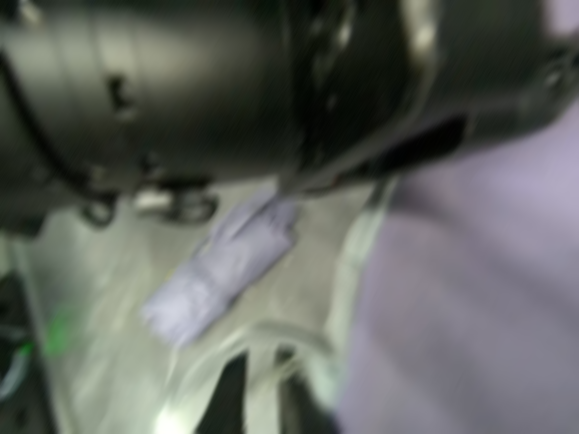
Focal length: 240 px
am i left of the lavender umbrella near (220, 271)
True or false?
False

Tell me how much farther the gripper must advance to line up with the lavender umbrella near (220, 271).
10.7 cm

